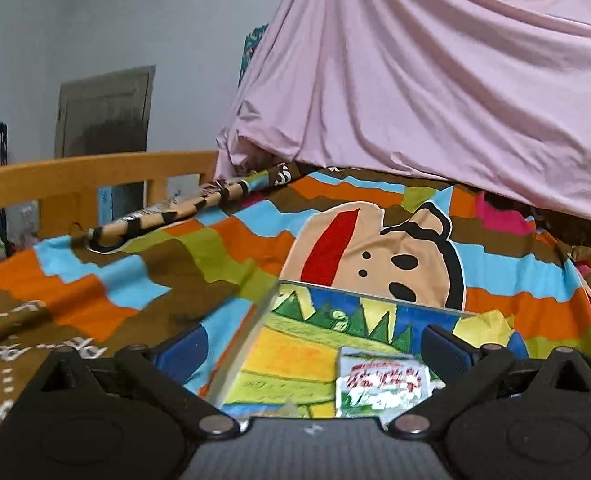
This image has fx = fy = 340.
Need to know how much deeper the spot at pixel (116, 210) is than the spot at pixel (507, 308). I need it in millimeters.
1083
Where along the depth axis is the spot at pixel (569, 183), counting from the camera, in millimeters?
515
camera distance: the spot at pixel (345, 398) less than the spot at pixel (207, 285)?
yes
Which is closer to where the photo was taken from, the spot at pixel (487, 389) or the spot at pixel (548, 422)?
spot at pixel (548, 422)
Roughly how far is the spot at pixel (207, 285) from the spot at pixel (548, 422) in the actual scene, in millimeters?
413
